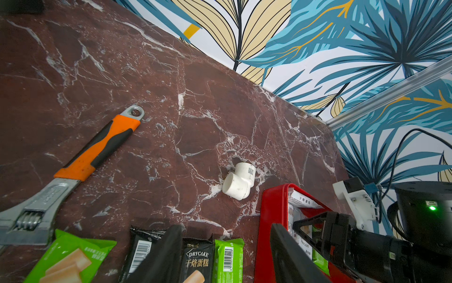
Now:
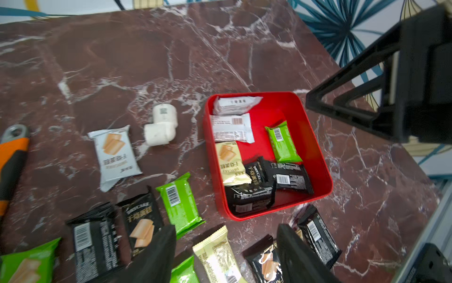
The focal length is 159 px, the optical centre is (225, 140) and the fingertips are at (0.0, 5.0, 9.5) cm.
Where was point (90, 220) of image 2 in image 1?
[152, 240]
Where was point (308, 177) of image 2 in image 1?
out of view
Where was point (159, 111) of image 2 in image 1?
[247, 169]
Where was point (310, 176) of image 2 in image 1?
out of view
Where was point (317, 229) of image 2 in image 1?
out of view
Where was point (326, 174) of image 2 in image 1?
out of view
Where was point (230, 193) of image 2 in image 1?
out of view
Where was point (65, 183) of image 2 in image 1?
[144, 182]
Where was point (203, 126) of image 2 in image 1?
[262, 198]
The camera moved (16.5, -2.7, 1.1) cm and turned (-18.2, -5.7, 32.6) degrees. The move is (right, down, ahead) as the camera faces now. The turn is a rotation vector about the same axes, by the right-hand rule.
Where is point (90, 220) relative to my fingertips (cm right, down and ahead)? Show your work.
Same point in image 1: (152, 240)
Lens distortion: small
Without the rotation = (152, 240) rotated by (18.2, 5.7, -32.6) degrees = (220, 195)
Disparity in x = 220 - 90 = 130 px
Pixels from centre = 220 - 225 = -5 px
Depth = (focal length * move right - pixels from centre * move ahead) / disparity = (159 * 16.5 - (-5) * 1.1) / 130 = (2623.5 - (-5.5)) / 130 = 2629 / 130 = 20.2 cm
Right of the camera ~ -17.2 cm
Down from the camera ~ 9.5 cm
From the fingertips = (right, down, depth) - fingertips = (-17.2, 9.5, 20.2) - (0.0, 5.0, 9.5) = (-17.2, 4.5, 10.7) cm
Between the fingers? no
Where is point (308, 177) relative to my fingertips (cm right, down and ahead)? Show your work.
Same point in image 1: out of view, so can't triangulate
Depth by eye ~ 29.9 cm
Right of the camera ~ 15.6 cm
Down from the camera ~ 6.5 cm
From the fingertips = (right, down, depth) - fingertips = (15.6, 6.5, 29.9) - (0.0, 5.0, 9.5) = (15.6, 1.5, 20.4) cm
Between the fingers? no
